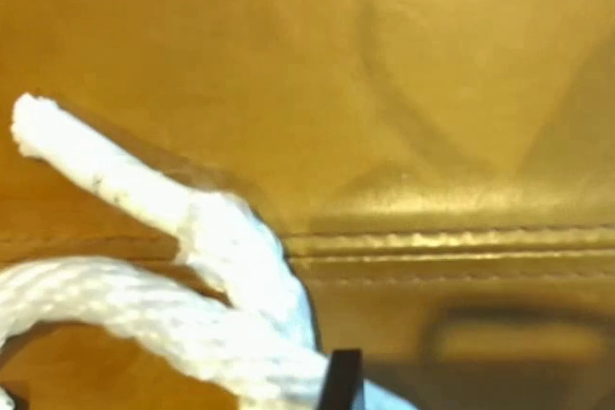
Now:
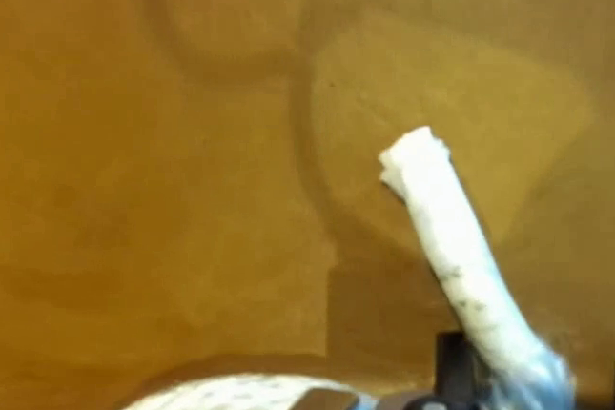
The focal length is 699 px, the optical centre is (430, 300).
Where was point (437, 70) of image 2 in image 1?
out of view
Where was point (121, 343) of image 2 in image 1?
[9, 168]
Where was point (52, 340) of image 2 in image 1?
out of view
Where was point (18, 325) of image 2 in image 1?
out of view
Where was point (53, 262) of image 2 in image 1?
out of view
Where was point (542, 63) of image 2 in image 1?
out of view
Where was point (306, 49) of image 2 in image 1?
out of view
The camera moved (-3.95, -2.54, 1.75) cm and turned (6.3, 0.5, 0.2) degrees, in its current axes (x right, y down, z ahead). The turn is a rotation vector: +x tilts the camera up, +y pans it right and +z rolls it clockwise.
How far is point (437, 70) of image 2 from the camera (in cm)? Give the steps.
Match in image 1: out of view, so can't triangulate
Estimated depth: about 16.7 cm
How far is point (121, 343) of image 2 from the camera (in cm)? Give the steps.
Match in image 1: (9, 168)
Lens distortion: small
Corrected for the turn = (9, 168) rotated by (-6.3, -0.5, -0.2) degrees = (6, 247)
Parallax in x = 6 - 121 = -115 px
Pixels from centre = 6 - 430 = -424 px
Depth = (focal length * move right - pixels from centre * move ahead) / parallax = (699 * (-3.95) - (-424) * 1.75) / (-115) = (-2761.05 - (-742)) / (-115) = -2019.05 / (-115) = 17.6 cm
